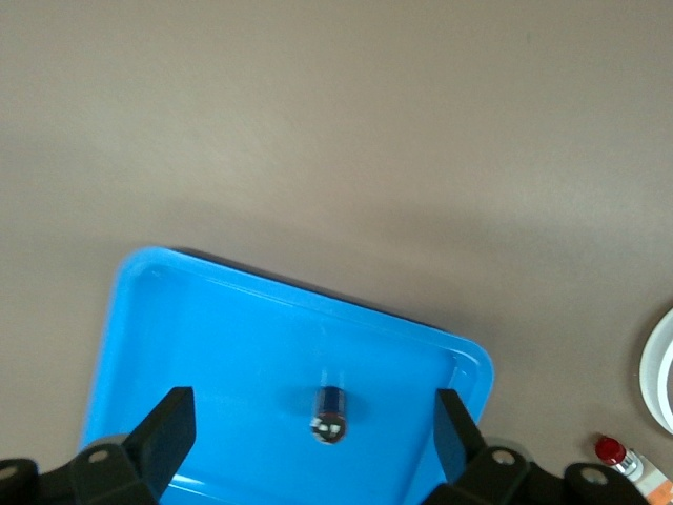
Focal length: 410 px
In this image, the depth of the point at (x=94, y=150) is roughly 350 mm.
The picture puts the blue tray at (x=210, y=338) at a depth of 376 mm.
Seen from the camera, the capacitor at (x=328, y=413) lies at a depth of 341 mm.
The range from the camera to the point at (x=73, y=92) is 342 mm.
